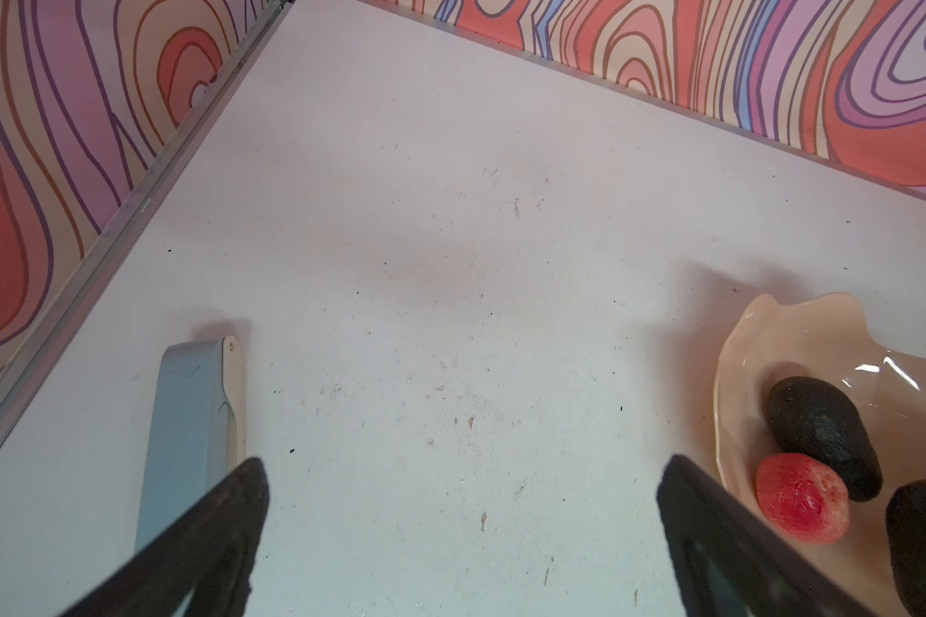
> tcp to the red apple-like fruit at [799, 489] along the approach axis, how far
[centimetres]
12.5 centimetres
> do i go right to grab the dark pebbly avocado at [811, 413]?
yes
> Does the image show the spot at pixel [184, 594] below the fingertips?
yes
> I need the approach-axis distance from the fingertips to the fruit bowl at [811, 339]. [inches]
9.1 inches
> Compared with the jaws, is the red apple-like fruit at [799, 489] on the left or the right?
right
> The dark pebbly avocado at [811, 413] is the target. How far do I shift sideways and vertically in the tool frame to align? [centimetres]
right: 28.4 centimetres, then down: 15.7 centimetres
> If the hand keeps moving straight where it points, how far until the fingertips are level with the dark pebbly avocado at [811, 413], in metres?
0.165 metres
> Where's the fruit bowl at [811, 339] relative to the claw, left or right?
right
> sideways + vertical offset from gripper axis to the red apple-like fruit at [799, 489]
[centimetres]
right: 25.5 centimetres, then down: 18.6 centimetres
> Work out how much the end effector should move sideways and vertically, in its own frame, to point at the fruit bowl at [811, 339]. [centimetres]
right: 33.1 centimetres, then down: 14.0 centimetres
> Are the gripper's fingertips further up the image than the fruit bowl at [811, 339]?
no
